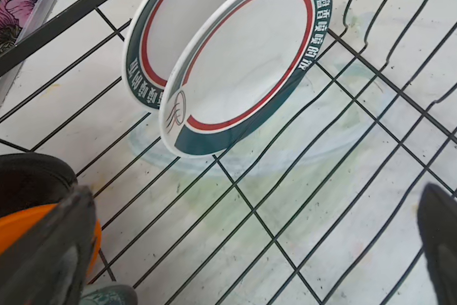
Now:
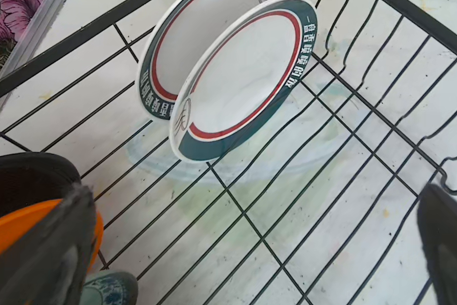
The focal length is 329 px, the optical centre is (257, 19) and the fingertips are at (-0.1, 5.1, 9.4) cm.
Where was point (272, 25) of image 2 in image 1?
[279, 1]
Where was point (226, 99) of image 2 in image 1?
[230, 86]
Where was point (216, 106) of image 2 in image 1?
[219, 93]
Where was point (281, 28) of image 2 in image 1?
[289, 4]
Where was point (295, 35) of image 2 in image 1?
[307, 12]
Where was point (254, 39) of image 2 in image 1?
[258, 18]
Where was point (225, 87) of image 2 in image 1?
[227, 72]
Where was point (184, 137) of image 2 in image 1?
[182, 131]
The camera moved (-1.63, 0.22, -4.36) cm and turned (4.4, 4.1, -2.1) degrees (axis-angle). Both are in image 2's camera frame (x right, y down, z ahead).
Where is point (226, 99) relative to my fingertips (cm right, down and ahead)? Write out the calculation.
Match in image 1: (230, 86)
Lens distortion: small
Corrected for the turn = (230, 86) rotated by (-4.4, -4.1, 2.1) degrees = (202, 112)
Disparity in x = 202 − 226 = -24 px
Pixels from centre = 202 − 257 = -55 px
Depth = (focal length × move right − pixels from centre × move ahead) ÷ disparity = (329 × (-1.63) − (-55) × (-4.36)) ÷ (-24) = (-536.27 − 239.8) ÷ (-24) = -776.07 ÷ (-24) = 32.3 cm
Right of the camera ≈ -3.1 cm
Down from the camera ≈ 7.4 cm
From the fingertips = (right, down, depth) − fingertips = (-3.1, 7.4, 32.3) − (-0.1, 5.1, 9.4) = (-3.0, 2.3, 22.9) cm
Between the fingers? no
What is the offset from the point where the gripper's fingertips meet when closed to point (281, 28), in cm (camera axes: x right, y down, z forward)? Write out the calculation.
Match in image 1: (289, 4)
Lens distortion: small
Corrected for the turn = (289, 4) rotated by (-4.4, -4.1, 2.1) degrees = (265, 30)
Disparity in x = 265 − 281 = -16 px
Pixels from centre = 265 − 257 = 8 px
Depth = (focal length × move right − pixels from centre × move ahead) ÷ disparity = (329 × (-1.63) − 8 × (-4.36)) ÷ (-16) = (-536.27 − (-34.88)) ÷ (-16) = -501.39 ÷ (-16) = 31.3 cm
Right of the camera = (x − centre x) × depth ÷ focal length = (281 − 257) × 31.3 ÷ 329 = 2.3 cm
Down from the camera = (y − centre y) × depth ÷ focal length = (28 − 19) × 31.3 ÷ 329 = 0.9 cm
From the fingertips = (right, down, depth) − fingertips = (2.3, 0.9, 31.3) − (-0.1, 5.1, 9.4) = (2.4, -4.2, 21.9) cm
Between the fingers? no
